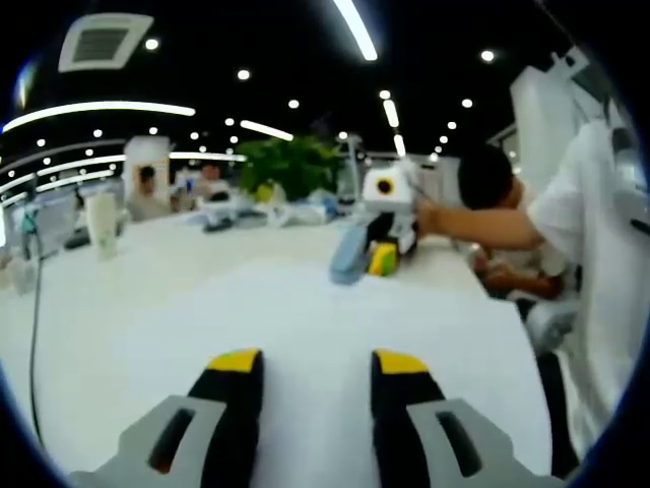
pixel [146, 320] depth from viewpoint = 13.6 cm
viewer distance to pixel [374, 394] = 8.1 cm
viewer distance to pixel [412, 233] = 28.4 cm
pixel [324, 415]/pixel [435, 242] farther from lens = pixel [435, 242]
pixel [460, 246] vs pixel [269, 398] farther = pixel [460, 246]
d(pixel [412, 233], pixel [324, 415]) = 25.8 cm
